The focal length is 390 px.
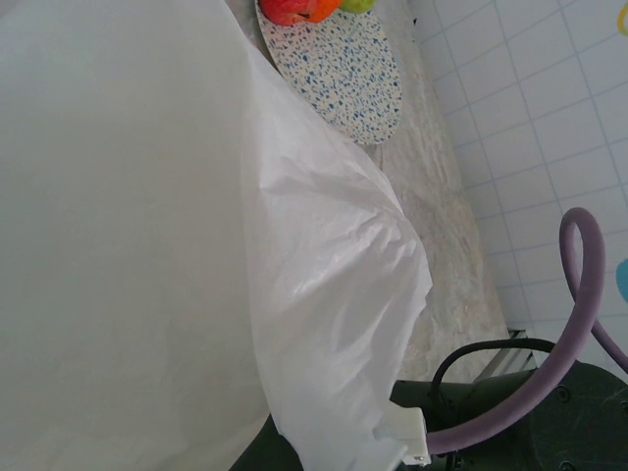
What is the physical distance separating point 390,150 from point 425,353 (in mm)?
268

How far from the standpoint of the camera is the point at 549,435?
139 millimetres

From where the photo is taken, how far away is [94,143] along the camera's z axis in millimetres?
259

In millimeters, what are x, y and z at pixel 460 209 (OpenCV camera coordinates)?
(245, -46, 635)

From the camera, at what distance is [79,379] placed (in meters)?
0.223

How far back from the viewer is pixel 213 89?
332 mm

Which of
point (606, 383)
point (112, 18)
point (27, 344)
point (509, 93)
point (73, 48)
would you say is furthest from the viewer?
point (509, 93)

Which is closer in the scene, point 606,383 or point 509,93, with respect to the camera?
point 606,383

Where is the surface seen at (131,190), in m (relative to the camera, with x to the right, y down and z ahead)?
(-0.126, -0.032, 0.267)

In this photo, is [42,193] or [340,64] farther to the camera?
[340,64]

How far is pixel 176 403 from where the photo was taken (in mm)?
255

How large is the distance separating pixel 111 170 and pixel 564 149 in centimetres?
65.7

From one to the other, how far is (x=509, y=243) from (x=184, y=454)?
2.106 ft

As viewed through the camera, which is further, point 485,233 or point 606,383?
point 485,233

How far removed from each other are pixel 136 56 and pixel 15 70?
8.3 cm

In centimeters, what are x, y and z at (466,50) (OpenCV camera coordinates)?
(27.7, -33.6, 68.5)

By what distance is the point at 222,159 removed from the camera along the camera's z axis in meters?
0.325

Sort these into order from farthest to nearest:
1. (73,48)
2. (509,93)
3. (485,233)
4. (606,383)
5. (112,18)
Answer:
(485,233)
(509,93)
(112,18)
(73,48)
(606,383)

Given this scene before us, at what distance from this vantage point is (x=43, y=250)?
0.738 ft

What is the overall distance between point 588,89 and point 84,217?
692 mm

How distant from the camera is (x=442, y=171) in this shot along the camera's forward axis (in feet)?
2.023

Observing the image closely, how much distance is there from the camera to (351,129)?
1.514 feet

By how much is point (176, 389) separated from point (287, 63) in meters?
0.331
